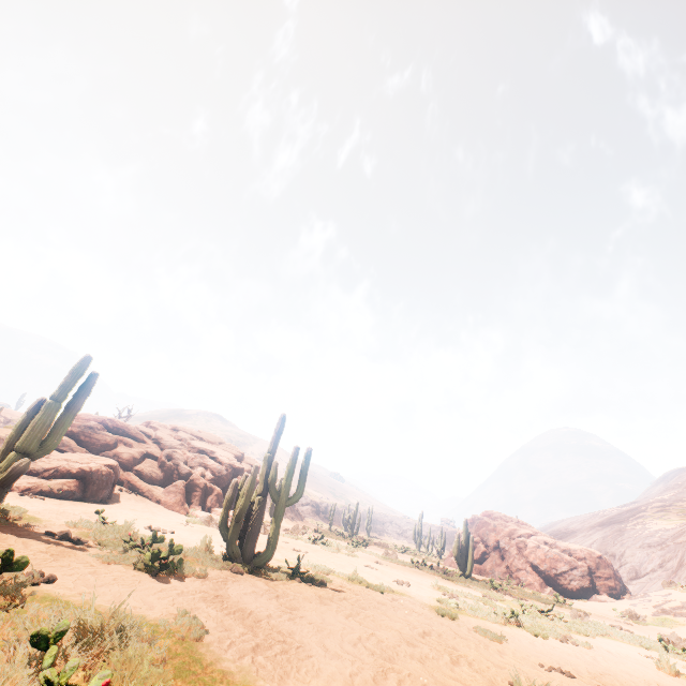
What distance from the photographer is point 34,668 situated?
8.66 ft

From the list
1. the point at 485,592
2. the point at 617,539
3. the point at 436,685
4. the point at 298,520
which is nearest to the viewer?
the point at 436,685

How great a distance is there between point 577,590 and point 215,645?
27.8 metres

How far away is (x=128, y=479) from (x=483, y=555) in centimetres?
2504

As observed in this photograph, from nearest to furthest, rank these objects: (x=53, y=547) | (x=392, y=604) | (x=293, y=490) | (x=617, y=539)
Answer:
(x=53, y=547) < (x=392, y=604) < (x=617, y=539) < (x=293, y=490)

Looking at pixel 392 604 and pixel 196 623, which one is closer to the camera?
pixel 196 623

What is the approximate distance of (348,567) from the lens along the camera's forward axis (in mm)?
12344

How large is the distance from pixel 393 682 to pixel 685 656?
42.2ft

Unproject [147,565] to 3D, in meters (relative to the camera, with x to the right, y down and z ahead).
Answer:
(-3.36, 3.82, 5.89)

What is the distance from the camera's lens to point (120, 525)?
9.14 m

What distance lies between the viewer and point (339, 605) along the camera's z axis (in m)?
6.98

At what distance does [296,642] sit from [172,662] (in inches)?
69.8

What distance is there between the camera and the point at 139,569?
233 inches

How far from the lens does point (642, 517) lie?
4906 centimetres

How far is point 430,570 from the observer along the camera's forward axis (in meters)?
17.7

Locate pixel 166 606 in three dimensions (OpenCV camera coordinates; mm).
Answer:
(-2349, 3506, 4570)

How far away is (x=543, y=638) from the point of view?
843 centimetres

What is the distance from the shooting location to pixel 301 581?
819 cm

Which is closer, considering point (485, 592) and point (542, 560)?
point (485, 592)

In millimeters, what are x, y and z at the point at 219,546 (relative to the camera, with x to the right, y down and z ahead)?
(-3756, 6162, 10406)

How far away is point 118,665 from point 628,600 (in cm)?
2990

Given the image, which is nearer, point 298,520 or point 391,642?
point 391,642

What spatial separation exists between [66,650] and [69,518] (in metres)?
7.96
